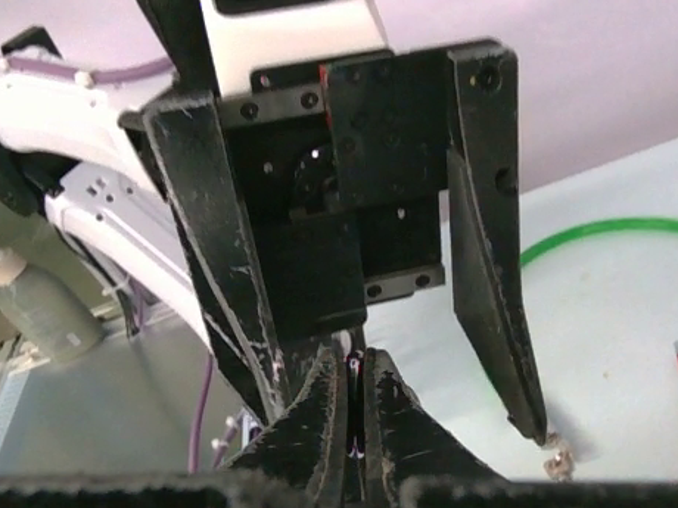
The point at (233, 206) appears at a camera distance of 19.0cm.
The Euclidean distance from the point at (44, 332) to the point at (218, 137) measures 73.7cm.
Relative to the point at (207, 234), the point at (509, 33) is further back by 53.7cm.
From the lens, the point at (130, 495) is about 3.4cm away.
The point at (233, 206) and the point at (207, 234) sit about 1.1cm from each other.
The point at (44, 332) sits 82.6cm from the camera.
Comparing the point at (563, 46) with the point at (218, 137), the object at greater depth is the point at (563, 46).
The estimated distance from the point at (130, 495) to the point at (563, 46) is 79.9cm.
